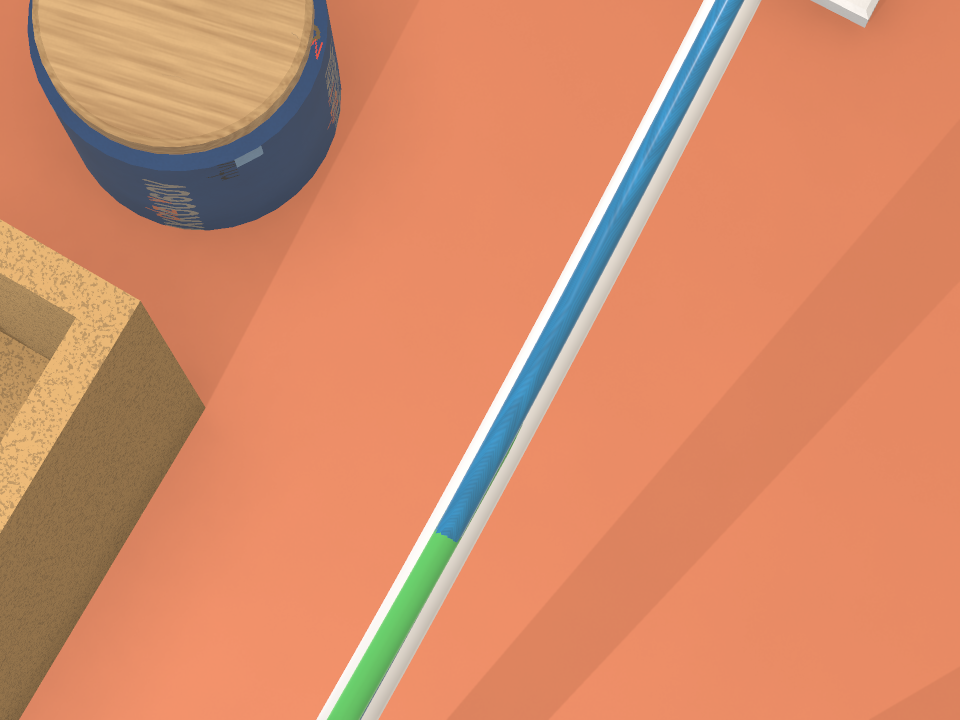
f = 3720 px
Prompt: What's the camera's distance to the point at (509, 395) (centimeters)? No need to be exact. Just the number.
Response: 91

Prompt: How much distance separates the camera from the point at (151, 310) (centimeters)? No need to be exact. Just the number.
Response: 117

Prompt: Say how far the point at (86, 594) is from the point at (82, 92). In centimeters, please. No need to be exact. Just the number.
Response: 17

Prompt: What's the depth to the point at (816, 258) (centimeters)? No need to be exact. Just the number.
Response: 117

